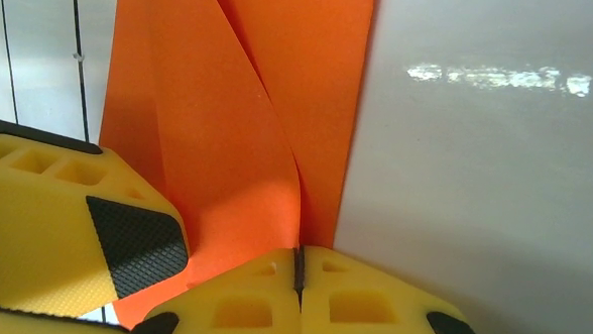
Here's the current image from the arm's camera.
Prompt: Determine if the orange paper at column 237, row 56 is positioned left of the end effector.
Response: yes

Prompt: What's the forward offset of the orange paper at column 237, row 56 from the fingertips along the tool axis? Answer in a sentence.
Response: Projected onto the approach axis, the distance from the fingertips to the orange paper at column 237, row 56 comes to 0.9 in.

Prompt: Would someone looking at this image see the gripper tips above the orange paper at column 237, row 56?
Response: No.

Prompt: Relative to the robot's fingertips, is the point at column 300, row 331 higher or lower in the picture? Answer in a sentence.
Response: The point at column 300, row 331 is lower in the picture.

